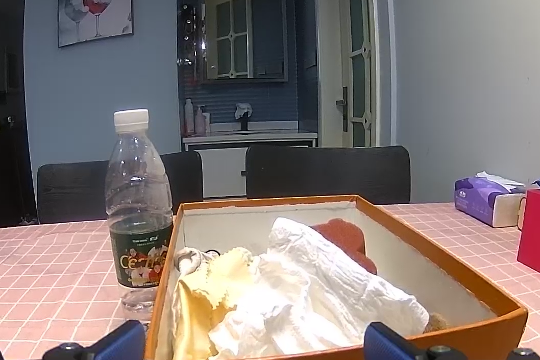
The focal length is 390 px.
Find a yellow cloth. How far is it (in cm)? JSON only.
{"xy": [209, 292], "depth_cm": 24.7}
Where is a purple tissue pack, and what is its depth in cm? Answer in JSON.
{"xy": [484, 200], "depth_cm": 70.2}
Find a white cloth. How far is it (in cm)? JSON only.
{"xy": [311, 299], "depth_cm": 22.7}
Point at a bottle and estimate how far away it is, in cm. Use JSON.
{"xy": [138, 193], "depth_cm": 33.1}
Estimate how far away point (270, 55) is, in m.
2.467
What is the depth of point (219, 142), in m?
2.180
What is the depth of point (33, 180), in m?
2.005
